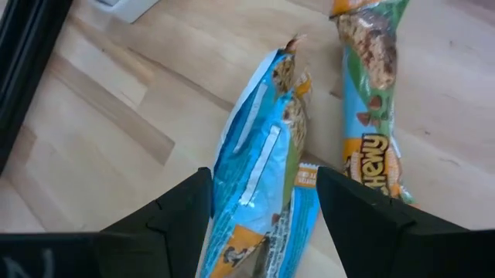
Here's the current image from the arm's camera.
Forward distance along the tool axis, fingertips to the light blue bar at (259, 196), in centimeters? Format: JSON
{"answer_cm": 1.7}
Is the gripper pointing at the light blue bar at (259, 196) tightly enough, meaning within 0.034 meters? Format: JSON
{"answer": true}
